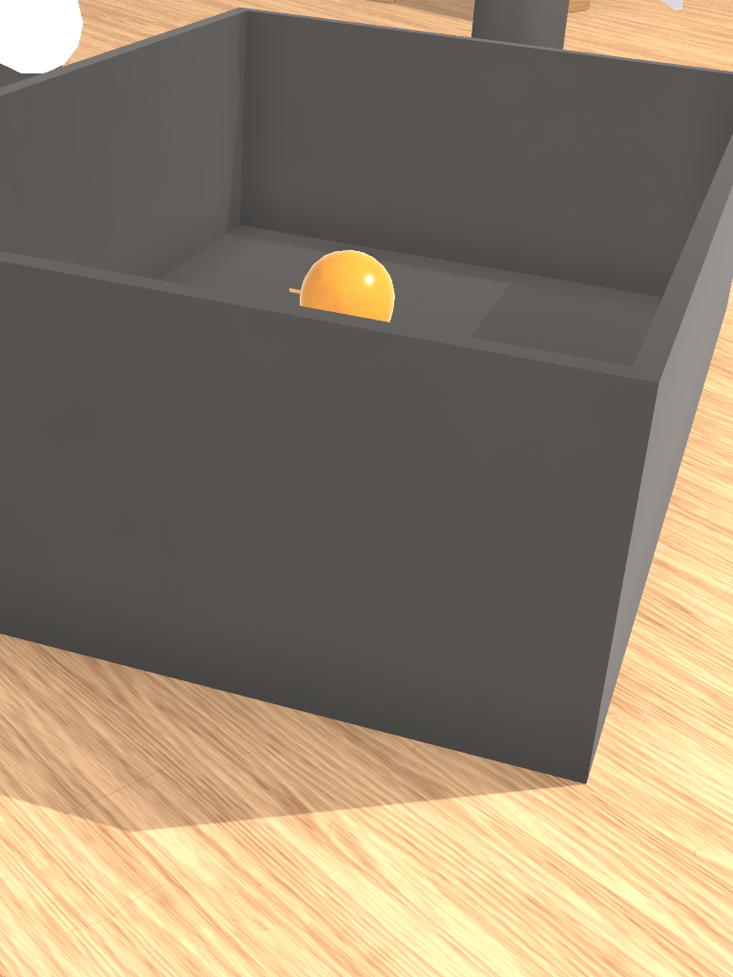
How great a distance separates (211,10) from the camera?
2.06m

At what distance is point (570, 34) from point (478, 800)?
5.810 ft

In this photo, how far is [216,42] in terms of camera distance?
1.03 meters

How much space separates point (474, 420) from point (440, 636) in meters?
0.09

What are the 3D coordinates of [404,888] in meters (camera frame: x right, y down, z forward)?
(0.013, 0.140, 0.496)

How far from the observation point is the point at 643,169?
40.64 inches

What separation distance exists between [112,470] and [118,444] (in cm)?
1.3

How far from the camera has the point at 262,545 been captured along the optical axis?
1.816 ft

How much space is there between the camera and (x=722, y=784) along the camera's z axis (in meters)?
0.56

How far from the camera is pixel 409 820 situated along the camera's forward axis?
0.53 m

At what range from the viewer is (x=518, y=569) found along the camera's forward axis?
52.3cm

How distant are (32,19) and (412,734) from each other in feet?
2.23

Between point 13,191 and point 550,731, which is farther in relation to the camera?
point 13,191

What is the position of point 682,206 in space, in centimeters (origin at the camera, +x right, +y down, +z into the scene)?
(23.0, -20.5, 103.5)

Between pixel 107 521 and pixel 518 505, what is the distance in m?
0.17

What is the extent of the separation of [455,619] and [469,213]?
607 mm

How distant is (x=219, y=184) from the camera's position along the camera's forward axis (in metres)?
1.09

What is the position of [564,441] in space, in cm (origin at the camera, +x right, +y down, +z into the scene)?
(6.9, -1.6, 49.5)

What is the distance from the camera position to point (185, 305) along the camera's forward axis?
519 mm

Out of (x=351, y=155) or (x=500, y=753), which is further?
(x=351, y=155)

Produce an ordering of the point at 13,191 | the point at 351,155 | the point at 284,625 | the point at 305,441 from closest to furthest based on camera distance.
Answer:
the point at 305,441, the point at 284,625, the point at 13,191, the point at 351,155

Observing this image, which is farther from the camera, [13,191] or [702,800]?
[13,191]

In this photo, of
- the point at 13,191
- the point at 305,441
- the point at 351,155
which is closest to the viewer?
the point at 305,441
